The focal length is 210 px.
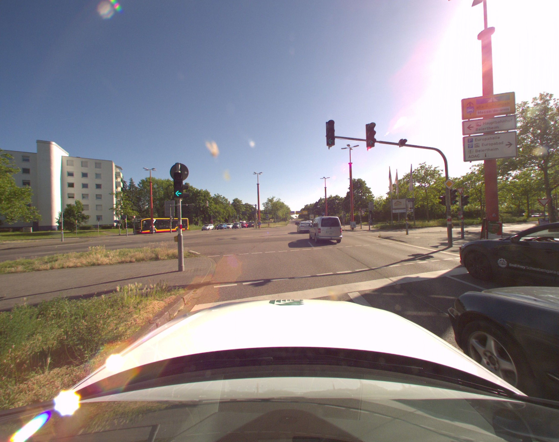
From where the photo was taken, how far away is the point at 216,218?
249ft

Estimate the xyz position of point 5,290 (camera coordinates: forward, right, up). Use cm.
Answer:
(531, -705, -177)

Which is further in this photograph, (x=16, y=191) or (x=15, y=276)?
(x=16, y=191)

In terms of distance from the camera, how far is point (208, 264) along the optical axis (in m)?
8.00

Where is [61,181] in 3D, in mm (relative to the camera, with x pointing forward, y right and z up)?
(51798, -54943, 9372)

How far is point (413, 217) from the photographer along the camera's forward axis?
2666 inches

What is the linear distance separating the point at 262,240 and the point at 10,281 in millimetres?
12296

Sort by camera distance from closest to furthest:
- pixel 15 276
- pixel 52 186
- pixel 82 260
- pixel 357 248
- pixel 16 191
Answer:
pixel 15 276 < pixel 82 260 < pixel 357 248 < pixel 16 191 < pixel 52 186

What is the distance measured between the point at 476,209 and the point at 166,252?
100 metres

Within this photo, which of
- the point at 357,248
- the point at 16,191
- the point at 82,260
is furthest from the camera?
the point at 16,191

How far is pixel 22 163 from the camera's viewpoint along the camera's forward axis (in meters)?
48.7

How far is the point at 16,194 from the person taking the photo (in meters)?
34.6

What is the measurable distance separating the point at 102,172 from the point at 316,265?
70883 mm

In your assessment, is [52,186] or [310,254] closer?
[310,254]

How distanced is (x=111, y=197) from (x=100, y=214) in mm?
5041

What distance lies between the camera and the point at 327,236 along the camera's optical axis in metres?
13.5

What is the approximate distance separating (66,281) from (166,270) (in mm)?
2573

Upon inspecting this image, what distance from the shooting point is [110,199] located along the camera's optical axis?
56.7m

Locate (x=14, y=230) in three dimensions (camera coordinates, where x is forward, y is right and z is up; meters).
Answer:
(45.96, -58.97, -2.29)

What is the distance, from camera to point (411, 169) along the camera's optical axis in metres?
33.6

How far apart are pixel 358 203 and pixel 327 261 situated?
64.9 metres

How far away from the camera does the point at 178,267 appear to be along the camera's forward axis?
7328 millimetres

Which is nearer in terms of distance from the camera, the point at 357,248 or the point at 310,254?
the point at 310,254
